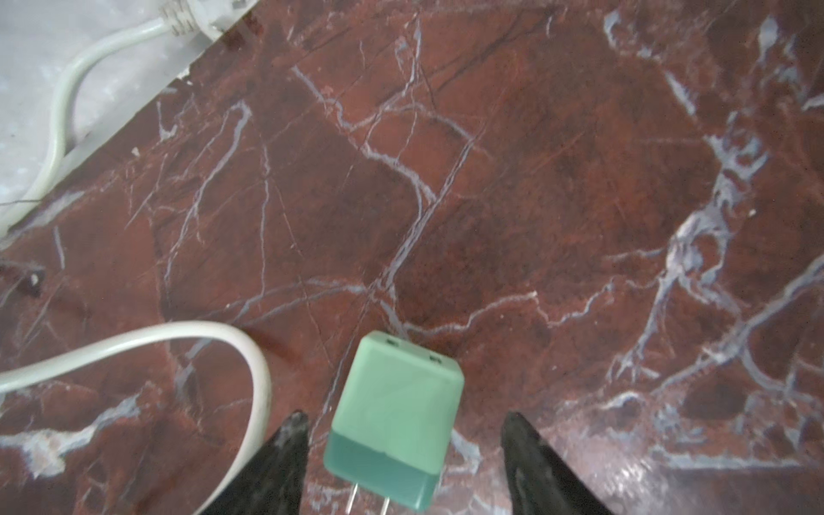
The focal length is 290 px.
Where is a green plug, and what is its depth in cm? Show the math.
Location: (393, 421)
Edge pixels: (334, 414), (447, 445)
Apparent span = sqrt((447 - 334)^2 + (445 - 414)^2) = 117 px
Actual span: about 4.1 cm
Depth = focal length * actual span / apparent span = 290 * 4.1 / 117 = 10.2 cm
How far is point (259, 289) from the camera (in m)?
0.14
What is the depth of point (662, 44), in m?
0.13
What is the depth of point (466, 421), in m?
0.12
